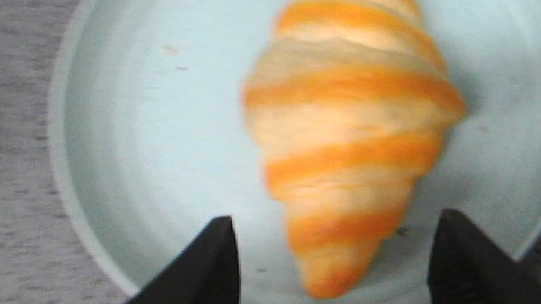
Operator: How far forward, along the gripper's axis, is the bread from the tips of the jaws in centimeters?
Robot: Along the gripper's pointing direction, the bread lies ahead of the fingertips by 8.1 centimetres.
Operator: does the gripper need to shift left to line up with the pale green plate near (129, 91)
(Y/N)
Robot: Y.
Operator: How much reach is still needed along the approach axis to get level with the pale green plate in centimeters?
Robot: Along the gripper's pointing direction, the pale green plate lies ahead of the fingertips by 13.2 centimetres.
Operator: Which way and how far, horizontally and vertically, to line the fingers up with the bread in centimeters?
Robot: Before approaching the bread, the arm must first move 0.3 centimetres to the right and 0.1 centimetres up.
